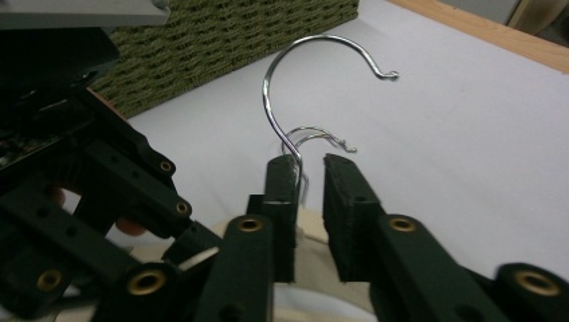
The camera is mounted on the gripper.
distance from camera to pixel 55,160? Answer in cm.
10.9 centimetres.

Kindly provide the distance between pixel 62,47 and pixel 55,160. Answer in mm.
42 millimetres.

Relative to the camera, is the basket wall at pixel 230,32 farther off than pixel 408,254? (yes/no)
Yes.

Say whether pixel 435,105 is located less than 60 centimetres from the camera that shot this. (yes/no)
Yes.

